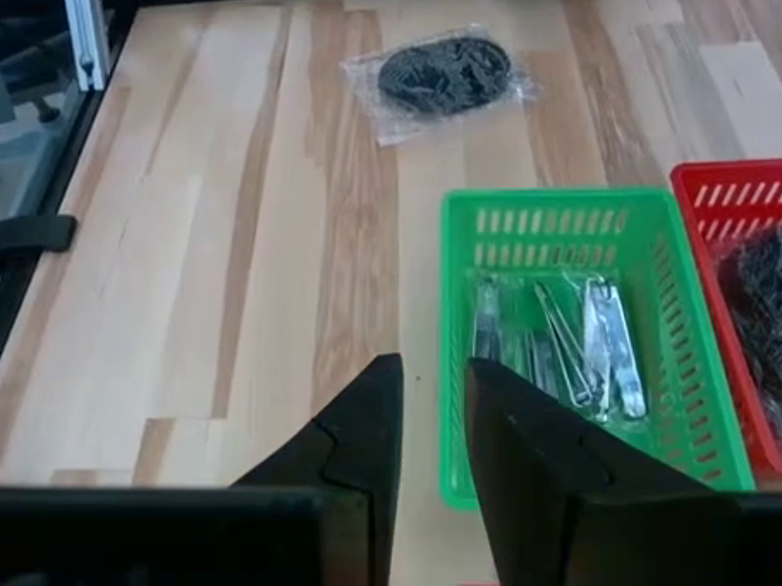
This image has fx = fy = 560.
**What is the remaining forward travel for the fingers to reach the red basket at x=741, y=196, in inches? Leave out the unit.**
7.5

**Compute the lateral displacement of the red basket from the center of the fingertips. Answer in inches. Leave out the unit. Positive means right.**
+7.0

